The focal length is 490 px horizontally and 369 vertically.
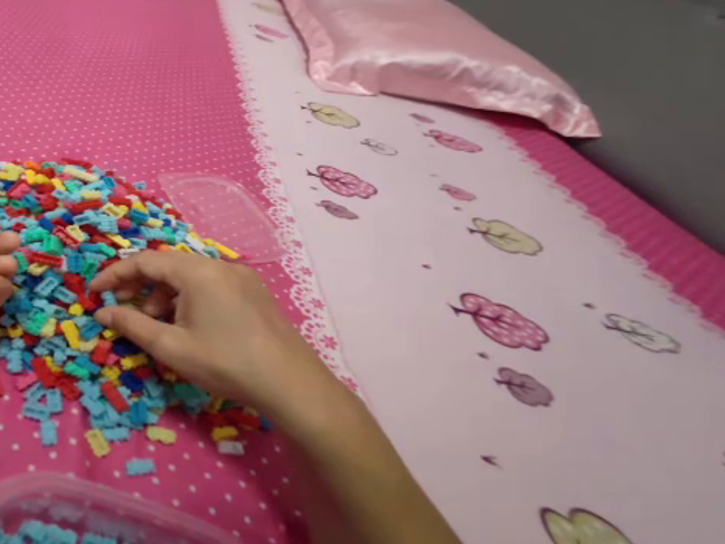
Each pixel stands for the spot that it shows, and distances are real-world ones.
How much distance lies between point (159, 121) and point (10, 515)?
0.465 m

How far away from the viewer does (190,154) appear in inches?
18.87

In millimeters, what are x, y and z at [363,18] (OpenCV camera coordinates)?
(30, -612, 945)

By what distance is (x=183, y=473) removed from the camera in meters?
0.263

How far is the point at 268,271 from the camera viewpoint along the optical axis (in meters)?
0.414

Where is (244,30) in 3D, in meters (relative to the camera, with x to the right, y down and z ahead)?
(-0.175, -0.606, 0.895)

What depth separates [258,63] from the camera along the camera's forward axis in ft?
2.588

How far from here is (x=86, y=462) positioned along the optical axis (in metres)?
0.230

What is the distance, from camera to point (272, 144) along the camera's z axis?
0.597m

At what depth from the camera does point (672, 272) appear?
83.1cm

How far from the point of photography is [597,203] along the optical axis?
917 millimetres

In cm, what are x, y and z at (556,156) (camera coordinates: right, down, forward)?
(28.8, -25.5, 101.8)

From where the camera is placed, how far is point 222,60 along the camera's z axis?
725mm

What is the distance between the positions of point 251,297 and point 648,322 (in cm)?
53.7

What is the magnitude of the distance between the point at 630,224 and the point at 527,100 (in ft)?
1.044

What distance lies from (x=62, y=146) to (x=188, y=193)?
0.425 feet

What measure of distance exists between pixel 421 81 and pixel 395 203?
1.472 ft
